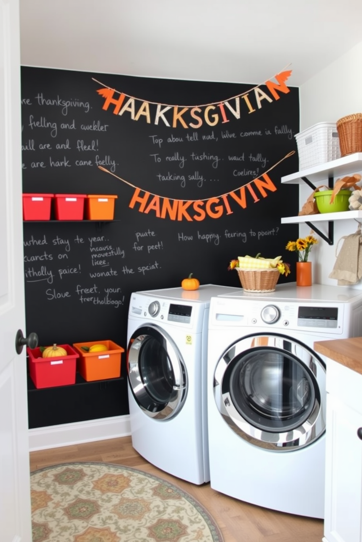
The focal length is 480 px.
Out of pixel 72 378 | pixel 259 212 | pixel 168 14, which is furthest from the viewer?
pixel 259 212

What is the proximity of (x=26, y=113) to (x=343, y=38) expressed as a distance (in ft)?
6.14

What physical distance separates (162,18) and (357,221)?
1494mm

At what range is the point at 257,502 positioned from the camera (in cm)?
233

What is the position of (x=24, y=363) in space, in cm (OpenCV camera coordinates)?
(-52, 31, 160)

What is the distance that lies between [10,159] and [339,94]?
7.19 feet

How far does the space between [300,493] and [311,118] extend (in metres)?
2.32

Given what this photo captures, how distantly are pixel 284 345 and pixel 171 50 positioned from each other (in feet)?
5.74

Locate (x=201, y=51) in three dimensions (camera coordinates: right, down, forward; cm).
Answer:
(12, -125, 274)

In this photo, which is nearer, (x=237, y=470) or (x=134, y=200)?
(x=237, y=470)

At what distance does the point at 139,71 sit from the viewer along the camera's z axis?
3.03 m

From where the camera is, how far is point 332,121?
113 inches

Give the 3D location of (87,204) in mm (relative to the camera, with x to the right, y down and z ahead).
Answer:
(-578, -412, 2959)

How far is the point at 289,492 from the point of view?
2232 mm

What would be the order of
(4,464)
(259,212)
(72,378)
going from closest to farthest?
(4,464), (72,378), (259,212)

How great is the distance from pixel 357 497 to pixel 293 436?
2.08ft

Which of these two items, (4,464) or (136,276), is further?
(136,276)

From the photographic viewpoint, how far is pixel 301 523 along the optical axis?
222 centimetres

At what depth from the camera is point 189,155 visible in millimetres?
3234

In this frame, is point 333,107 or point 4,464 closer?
point 4,464

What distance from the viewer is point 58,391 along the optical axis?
3104mm

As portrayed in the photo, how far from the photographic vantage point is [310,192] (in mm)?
3250

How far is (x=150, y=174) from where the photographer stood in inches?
125
